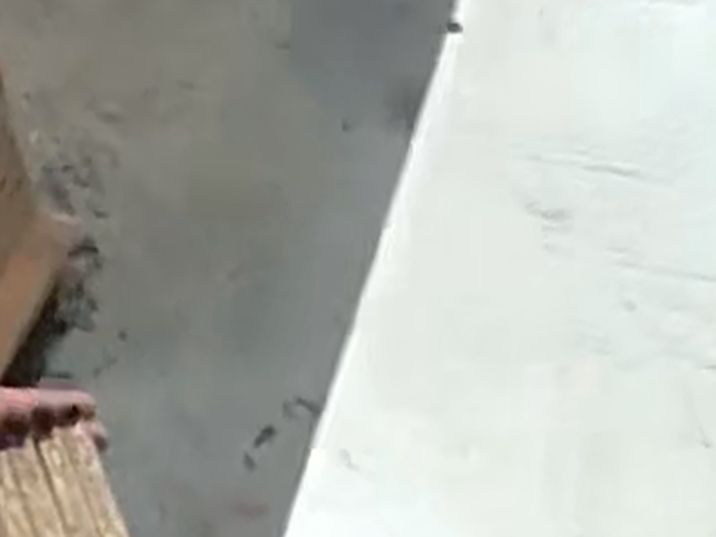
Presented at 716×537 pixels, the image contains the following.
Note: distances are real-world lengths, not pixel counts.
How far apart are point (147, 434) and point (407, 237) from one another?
3.131ft

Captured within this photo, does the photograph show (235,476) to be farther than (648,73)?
Yes

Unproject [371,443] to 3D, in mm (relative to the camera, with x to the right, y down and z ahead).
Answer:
(7, 97, 771)

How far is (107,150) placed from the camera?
2133 millimetres

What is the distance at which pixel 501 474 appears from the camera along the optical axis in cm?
76.0

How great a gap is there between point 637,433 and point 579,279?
114 mm

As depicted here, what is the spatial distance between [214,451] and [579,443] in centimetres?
102.7

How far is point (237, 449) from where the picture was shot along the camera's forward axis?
1741 millimetres

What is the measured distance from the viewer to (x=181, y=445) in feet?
5.730

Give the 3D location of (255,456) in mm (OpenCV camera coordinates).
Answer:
(-128, 235, 1731)

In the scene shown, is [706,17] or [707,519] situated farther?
[706,17]

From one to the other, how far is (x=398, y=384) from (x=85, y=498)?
0.697 ft

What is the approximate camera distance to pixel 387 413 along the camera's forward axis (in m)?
0.783

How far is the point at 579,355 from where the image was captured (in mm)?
809

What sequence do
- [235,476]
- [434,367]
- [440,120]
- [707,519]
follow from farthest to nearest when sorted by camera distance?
1. [235,476]
2. [440,120]
3. [434,367]
4. [707,519]

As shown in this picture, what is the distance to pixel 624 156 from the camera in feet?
2.997

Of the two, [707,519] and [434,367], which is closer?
[707,519]

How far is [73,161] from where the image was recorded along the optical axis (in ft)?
6.865

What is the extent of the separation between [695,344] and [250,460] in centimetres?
99.7

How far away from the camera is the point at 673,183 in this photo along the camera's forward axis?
901 mm

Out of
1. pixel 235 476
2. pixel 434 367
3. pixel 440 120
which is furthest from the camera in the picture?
pixel 235 476

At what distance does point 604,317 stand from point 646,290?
0.114 feet

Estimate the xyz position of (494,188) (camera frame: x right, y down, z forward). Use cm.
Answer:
(8.7, -5.1, 88.8)
